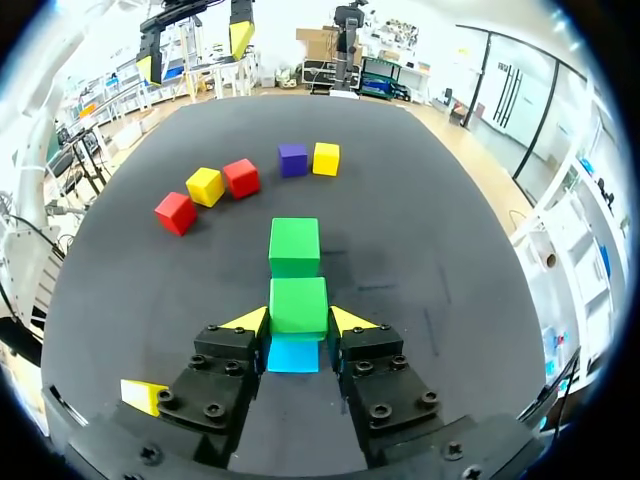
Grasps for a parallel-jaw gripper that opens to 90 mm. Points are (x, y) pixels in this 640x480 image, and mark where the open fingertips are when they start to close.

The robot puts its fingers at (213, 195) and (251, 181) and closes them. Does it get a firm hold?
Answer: No

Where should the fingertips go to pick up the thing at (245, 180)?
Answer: [[223, 178], [242, 199]]

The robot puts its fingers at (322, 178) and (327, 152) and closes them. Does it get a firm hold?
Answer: Yes

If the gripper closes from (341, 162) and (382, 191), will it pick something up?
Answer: No

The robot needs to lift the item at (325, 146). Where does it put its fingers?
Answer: [[311, 152], [345, 178]]

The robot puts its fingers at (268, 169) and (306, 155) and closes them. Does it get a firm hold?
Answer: Yes

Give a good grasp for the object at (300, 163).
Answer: [[272, 160], [305, 176]]

